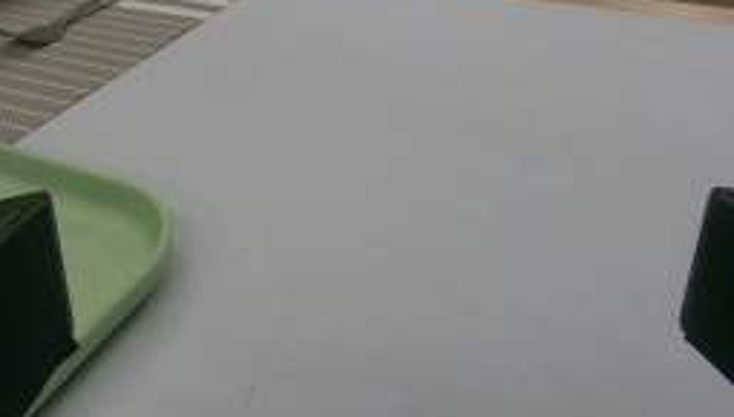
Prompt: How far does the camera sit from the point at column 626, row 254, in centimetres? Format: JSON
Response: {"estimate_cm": 20.7}

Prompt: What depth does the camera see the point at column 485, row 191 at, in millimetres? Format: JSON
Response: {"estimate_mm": 234}

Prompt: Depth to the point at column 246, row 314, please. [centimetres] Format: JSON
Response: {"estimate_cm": 18.2}

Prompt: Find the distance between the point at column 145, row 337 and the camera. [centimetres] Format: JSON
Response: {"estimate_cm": 17.3}

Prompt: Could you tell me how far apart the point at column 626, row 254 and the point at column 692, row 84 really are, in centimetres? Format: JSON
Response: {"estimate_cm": 14.5}

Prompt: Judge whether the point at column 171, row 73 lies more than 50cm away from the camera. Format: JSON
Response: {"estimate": false}

